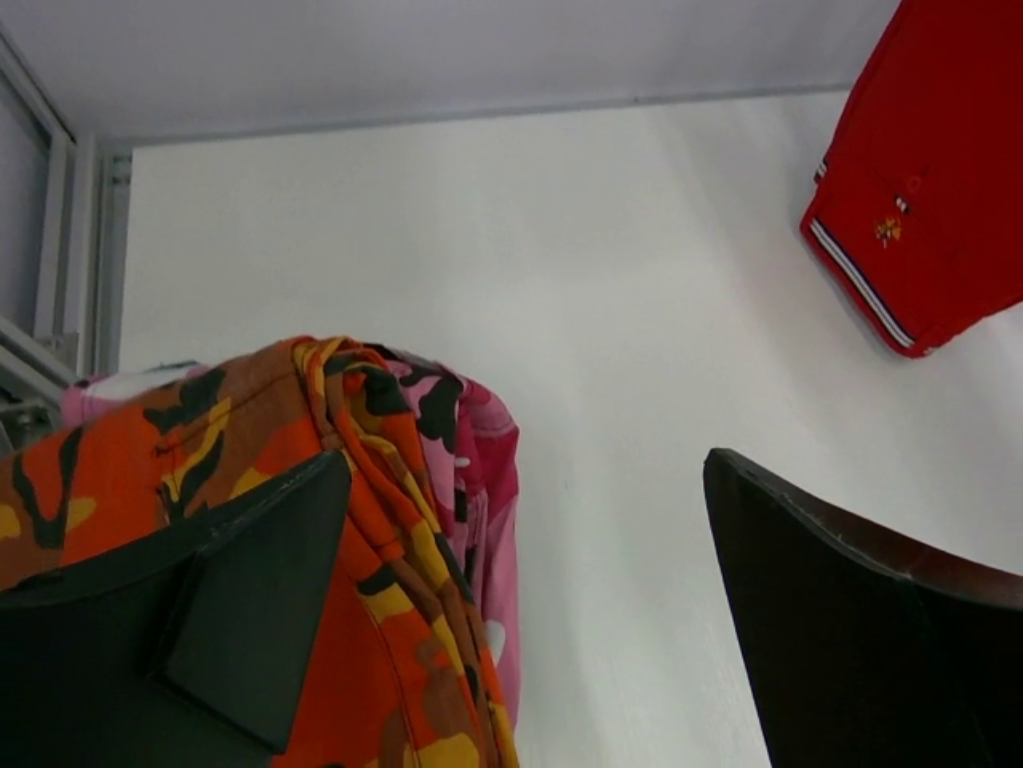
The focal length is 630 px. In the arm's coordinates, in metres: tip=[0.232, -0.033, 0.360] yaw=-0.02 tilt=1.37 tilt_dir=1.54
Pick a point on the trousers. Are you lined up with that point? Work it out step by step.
Trousers: at (381, 552)
Where the gripper would land if lowered vertically: (494, 604)
Error right in the image ≈ -0.053 m
Error up in the image ≈ 0.012 m
Image right, in the arm's axes = (cos(yaw), sin(yaw)) = (cos(-0.02), sin(-0.02)) = (1.000, -0.020)
Image up, in the arm's axes = (-sin(yaw), cos(yaw)) = (0.020, 1.000)
Move = error right * image right + error up * image up = -0.053 * (1.000, -0.020) + 0.012 * (0.020, 1.000) = (-0.053, 0.013) m
Target = tip + move = (0.232, -0.033) + (-0.053, 0.013) = (0.179, -0.020) m
Length of the move = sqrt((-0.053)^2 + 0.013^2) = 0.055 m
Lined up (within 0.02 m)? 0.055 >= 0.02, so no
